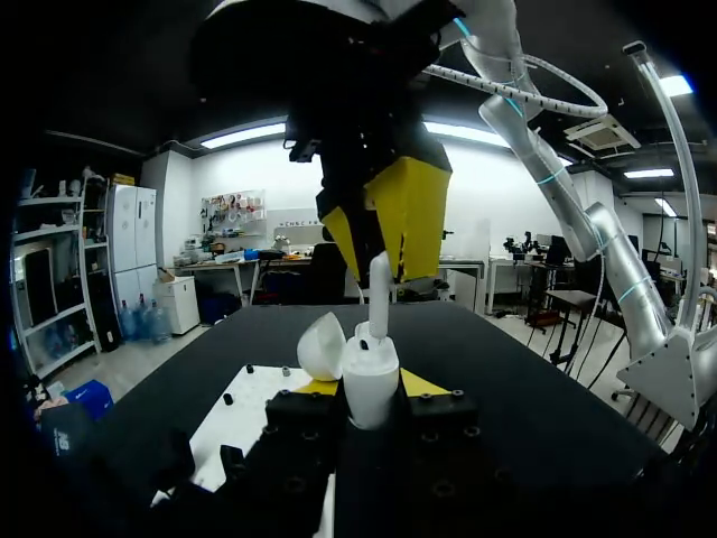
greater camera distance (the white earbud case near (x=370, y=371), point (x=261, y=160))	point (x=261, y=160)
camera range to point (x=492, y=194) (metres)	3.06
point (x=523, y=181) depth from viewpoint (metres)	3.06
